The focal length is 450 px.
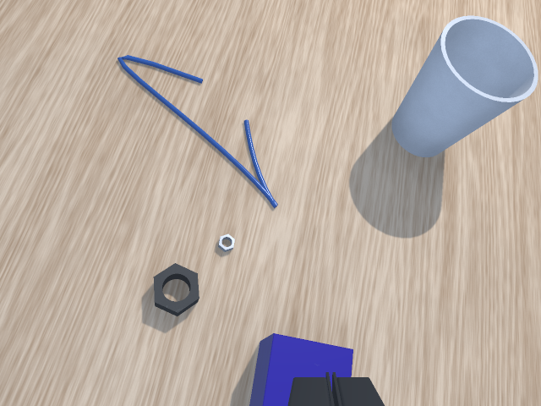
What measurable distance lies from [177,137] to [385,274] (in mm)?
174

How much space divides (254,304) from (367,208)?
11.0 cm

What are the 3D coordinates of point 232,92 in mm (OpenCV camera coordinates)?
(-29, -84, 342)

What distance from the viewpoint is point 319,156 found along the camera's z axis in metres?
0.336

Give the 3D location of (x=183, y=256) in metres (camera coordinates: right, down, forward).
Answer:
(-0.056, 0.034, 0.285)

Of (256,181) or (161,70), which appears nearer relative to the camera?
(256,181)

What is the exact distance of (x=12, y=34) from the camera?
321 millimetres

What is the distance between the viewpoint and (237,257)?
0.957 feet

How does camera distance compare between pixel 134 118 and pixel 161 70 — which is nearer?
pixel 134 118

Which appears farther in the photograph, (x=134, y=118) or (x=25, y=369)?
(x=134, y=118)

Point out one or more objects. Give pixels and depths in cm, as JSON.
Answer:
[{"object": "block", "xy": [292, 363], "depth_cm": 23.5}, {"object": "cup", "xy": [450, 98], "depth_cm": 28.6}, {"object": "nut", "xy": [172, 275], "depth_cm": 26.8}]

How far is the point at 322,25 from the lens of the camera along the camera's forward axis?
390 mm

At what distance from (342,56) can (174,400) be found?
29.3 centimetres

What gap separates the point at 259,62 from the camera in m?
0.359

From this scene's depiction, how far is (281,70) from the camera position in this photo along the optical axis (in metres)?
0.361

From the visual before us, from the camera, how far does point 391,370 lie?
0.284 m

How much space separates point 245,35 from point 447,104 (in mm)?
172

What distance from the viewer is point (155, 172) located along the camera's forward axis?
0.303m
